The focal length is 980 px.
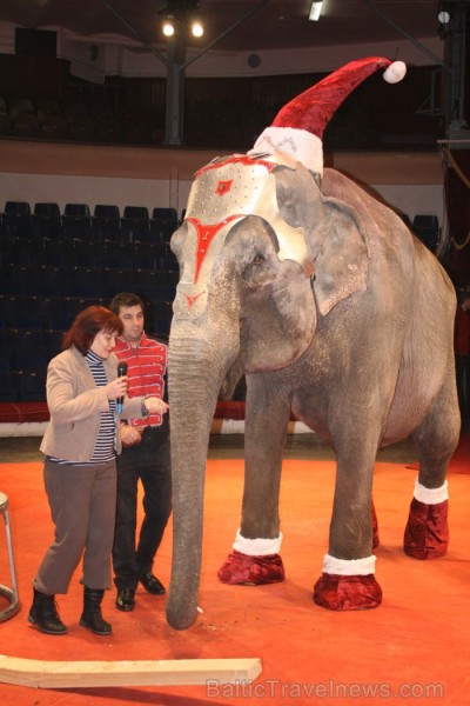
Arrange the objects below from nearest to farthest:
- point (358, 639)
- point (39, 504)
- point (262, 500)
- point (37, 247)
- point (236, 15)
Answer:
point (358, 639), point (262, 500), point (39, 504), point (37, 247), point (236, 15)

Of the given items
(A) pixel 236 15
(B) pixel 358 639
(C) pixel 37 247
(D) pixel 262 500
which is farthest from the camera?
(A) pixel 236 15

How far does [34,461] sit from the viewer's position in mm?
8352

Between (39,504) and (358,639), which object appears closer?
(358,639)

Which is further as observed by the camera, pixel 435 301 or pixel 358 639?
pixel 435 301

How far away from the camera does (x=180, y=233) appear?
4090 millimetres

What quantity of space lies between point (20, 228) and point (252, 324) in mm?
10778

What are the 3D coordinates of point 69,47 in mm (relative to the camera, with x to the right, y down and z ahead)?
(-3131, -5782, 18547)

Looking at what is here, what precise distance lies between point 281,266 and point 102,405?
953 mm

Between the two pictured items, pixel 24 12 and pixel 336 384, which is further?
pixel 24 12

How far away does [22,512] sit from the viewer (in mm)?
6410

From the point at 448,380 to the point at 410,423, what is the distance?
0.43 m

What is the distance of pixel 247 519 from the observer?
5.02 meters

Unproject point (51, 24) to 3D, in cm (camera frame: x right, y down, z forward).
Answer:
(-342, -611, 1820)

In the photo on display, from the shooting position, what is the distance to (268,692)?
11.9 feet

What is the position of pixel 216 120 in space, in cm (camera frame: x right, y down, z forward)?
(-31, -399, 1680)

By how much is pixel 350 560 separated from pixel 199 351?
1.48m

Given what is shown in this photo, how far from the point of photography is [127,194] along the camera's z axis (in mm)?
16828

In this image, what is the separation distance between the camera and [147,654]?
4.02 metres

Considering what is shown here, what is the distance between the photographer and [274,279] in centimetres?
396

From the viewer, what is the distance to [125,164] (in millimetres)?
14938

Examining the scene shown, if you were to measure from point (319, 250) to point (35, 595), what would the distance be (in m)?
1.95

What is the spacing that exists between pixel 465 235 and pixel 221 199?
8.48 m
